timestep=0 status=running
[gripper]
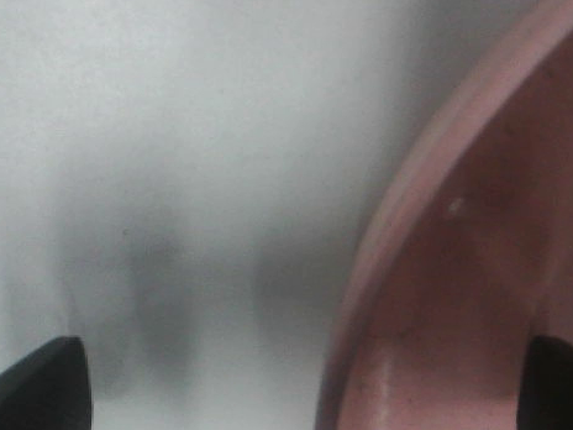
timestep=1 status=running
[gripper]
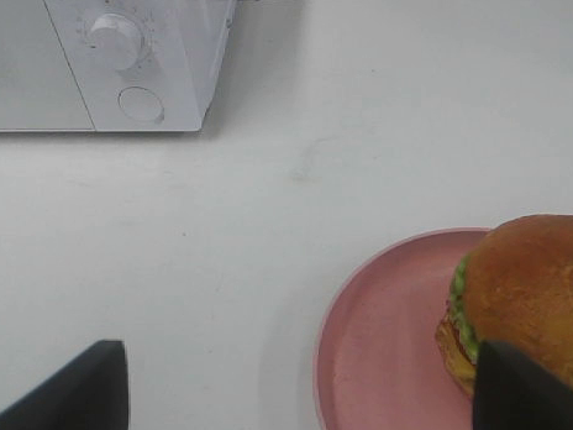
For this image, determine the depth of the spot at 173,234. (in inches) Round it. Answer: Maybe 19 inches.
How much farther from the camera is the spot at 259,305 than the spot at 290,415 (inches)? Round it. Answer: By about 2 inches.
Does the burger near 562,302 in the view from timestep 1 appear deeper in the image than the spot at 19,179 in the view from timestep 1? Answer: no
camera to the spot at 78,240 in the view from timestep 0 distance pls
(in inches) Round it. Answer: I'd estimate 5 inches.
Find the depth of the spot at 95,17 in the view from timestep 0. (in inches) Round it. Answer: Roughly 4 inches from the viewpoint.
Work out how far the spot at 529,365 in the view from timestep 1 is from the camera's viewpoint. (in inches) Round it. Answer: That's 4 inches.
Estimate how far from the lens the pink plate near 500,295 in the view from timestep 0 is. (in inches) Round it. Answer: I'd estimate 5 inches.
